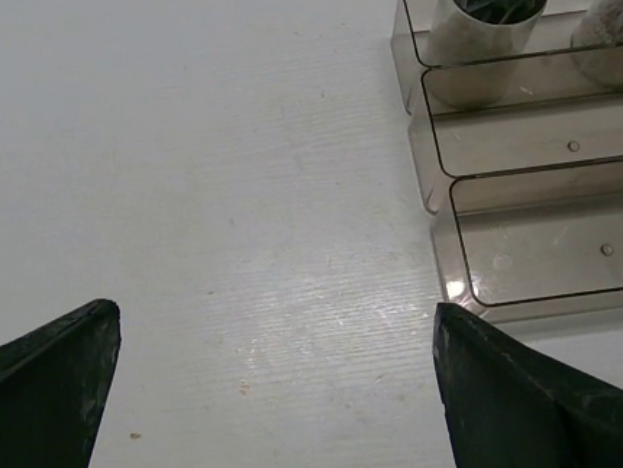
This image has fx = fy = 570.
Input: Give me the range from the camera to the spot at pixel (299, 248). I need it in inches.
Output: The depth is 15.4in.
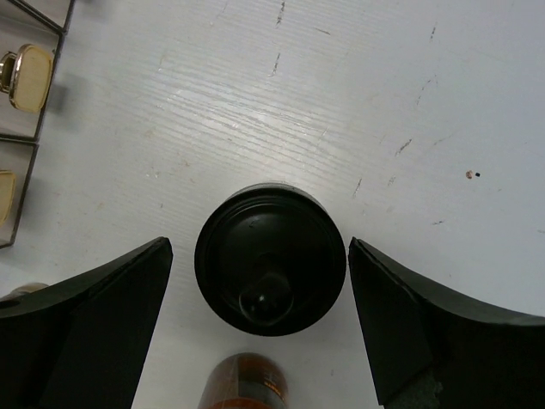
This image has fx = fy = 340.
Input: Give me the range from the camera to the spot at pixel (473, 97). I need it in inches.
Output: The depth is 9.2in.
